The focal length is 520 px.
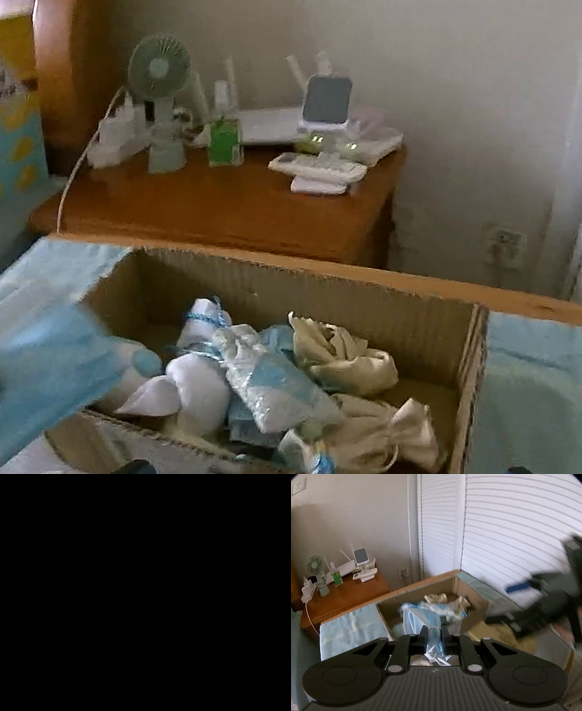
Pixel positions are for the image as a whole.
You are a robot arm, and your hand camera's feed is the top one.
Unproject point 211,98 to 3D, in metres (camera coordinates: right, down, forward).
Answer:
(-0.151, -0.267, 0.990)

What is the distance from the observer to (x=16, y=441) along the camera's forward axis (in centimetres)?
16.8

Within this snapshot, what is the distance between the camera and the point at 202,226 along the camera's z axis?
654 mm

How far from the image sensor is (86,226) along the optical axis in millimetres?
694

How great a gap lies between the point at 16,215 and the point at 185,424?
0.659m

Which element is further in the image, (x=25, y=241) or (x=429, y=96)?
(x=429, y=96)

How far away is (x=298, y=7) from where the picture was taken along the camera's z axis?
2.870ft

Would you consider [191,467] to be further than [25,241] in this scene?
No

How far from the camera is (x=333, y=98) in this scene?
72.0 cm

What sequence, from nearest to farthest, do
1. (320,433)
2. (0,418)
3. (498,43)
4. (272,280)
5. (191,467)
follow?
(0,418), (191,467), (320,433), (272,280), (498,43)

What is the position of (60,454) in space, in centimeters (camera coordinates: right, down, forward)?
(-13.5, 11.8, 26.7)

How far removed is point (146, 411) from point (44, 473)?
2.94 inches

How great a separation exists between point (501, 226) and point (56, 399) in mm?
901

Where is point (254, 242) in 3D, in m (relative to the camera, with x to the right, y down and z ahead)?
(-0.042, 0.007, 0.618)

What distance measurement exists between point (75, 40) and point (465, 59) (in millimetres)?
646

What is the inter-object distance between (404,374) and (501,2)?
70.3cm

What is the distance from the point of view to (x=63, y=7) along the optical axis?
793mm

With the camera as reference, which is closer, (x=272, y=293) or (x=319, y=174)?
(x=272, y=293)

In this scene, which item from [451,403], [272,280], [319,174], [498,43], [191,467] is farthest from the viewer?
[498,43]

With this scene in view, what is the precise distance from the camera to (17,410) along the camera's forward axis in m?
0.169

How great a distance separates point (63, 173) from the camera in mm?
907

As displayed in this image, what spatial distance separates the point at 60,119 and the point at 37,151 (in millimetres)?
70

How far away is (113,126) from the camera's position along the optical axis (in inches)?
33.55
